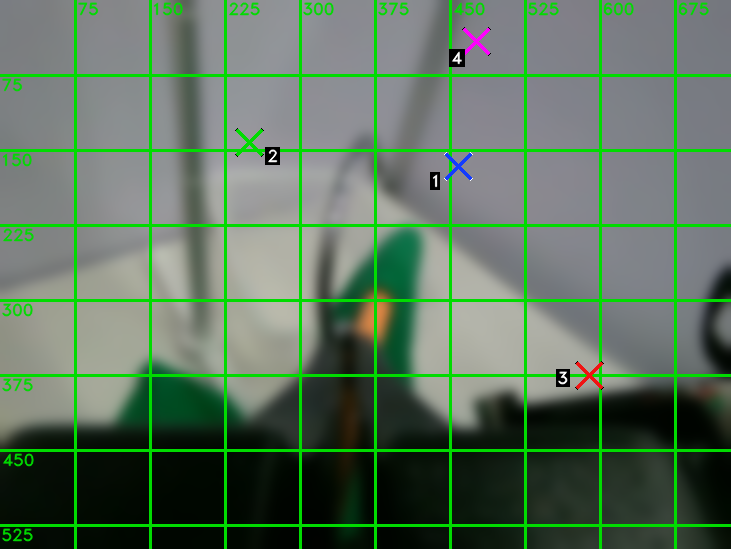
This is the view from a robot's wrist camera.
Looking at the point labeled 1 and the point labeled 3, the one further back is the point labeled 1.
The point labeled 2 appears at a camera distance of 74.6 cm.
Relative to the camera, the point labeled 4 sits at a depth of 85.0 cm.
